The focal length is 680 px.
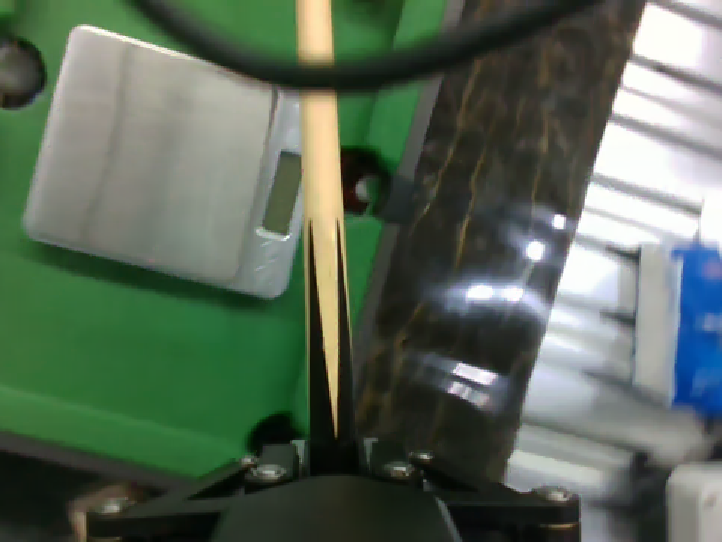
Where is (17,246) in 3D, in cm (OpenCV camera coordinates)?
(-17.3, -1.3, 34.1)

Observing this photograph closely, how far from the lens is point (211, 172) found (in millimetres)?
340

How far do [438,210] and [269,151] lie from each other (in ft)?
0.41

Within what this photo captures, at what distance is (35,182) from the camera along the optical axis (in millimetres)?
333

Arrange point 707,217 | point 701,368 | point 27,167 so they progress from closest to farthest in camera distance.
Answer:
point 27,167 < point 701,368 < point 707,217

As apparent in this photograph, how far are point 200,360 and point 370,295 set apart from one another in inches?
3.74

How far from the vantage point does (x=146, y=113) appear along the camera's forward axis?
0.34 meters

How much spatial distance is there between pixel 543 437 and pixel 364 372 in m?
0.12

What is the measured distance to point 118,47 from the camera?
33.3 centimetres

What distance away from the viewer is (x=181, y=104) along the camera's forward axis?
0.34m

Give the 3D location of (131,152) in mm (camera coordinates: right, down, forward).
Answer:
(-114, -59, 335)

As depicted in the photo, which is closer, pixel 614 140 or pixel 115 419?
pixel 115 419

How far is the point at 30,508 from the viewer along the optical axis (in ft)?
1.30

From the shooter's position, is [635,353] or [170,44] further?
[635,353]

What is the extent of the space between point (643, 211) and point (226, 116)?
0.27 m

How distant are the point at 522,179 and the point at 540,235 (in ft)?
0.12

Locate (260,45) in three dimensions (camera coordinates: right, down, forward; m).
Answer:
(-0.052, -0.118, 0.354)

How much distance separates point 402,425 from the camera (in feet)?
1.39

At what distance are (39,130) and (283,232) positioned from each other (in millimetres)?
136

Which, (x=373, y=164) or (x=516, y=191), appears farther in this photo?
(x=516, y=191)

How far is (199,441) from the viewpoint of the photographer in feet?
1.16

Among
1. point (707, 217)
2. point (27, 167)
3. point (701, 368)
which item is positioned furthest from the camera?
point (707, 217)

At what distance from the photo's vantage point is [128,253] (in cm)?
33.7
